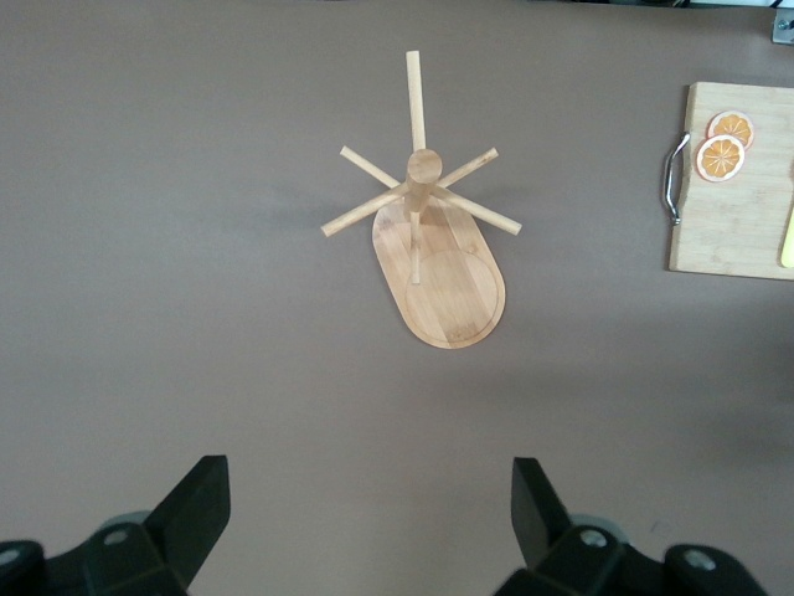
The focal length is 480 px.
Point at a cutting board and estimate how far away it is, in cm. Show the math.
Pixel: (732, 229)
Opposite edges: (731, 275), (746, 86)
Apparent span = sqrt((746 - 731)^2 + (275 - 86)^2) = 190 px
Actual span: about 23.8 cm
Distance from the camera = focal length * actual span / apparent span = 480 * 23.8 / 190 = 60.1 cm
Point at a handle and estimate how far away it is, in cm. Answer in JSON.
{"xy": [685, 137], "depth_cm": 60.9}
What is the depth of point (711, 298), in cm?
63.5
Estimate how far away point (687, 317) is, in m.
0.637
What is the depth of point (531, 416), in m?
0.644
